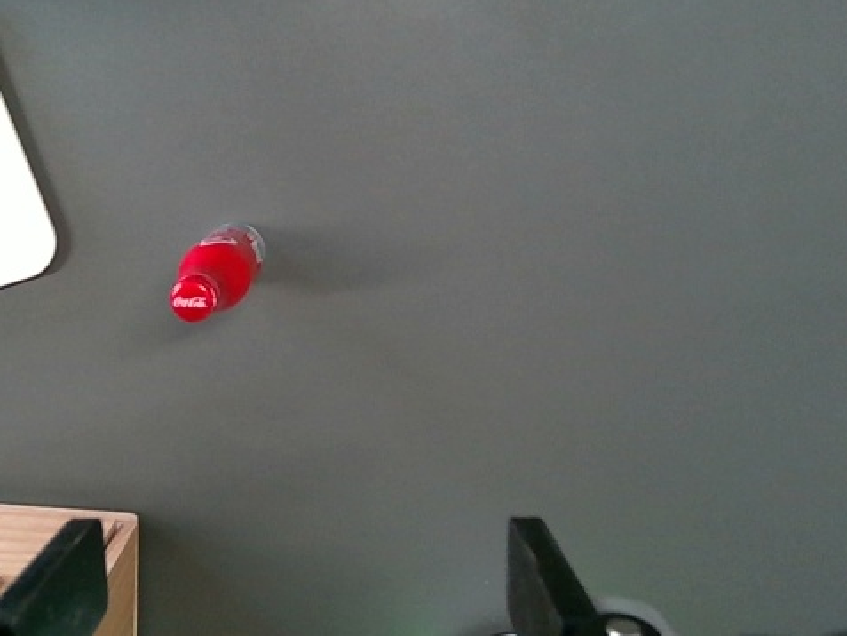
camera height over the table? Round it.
It's 23in up.

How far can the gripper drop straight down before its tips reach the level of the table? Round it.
The drop is 18in.

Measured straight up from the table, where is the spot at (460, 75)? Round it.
Its height is 0in.

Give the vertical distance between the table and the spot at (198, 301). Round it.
It's 7in up.

